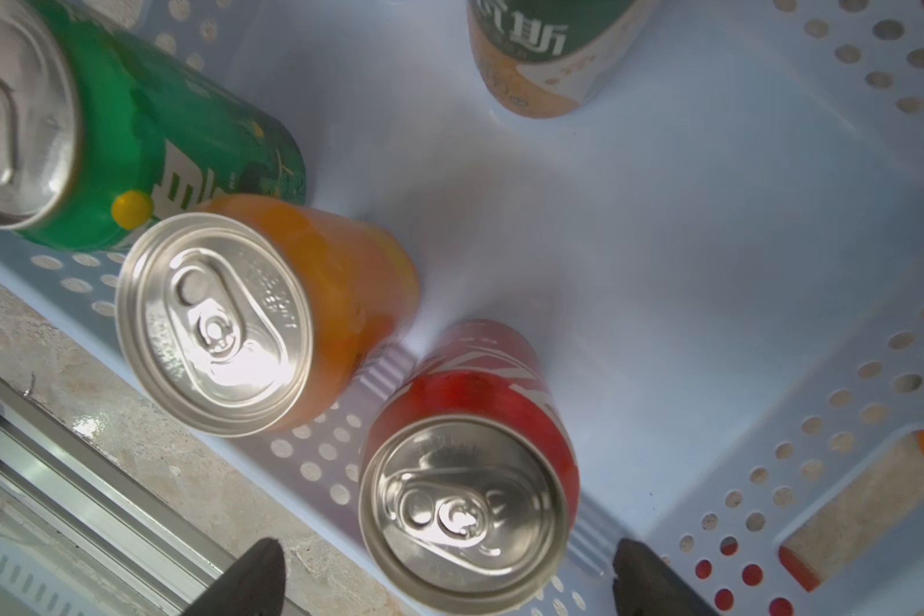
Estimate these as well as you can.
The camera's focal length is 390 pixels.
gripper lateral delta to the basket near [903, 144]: Right by 18.1 cm
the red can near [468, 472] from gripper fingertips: 1.8 cm
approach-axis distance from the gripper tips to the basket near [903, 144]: 11.1 cm
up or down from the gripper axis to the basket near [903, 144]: Up
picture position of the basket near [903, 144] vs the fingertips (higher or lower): Higher
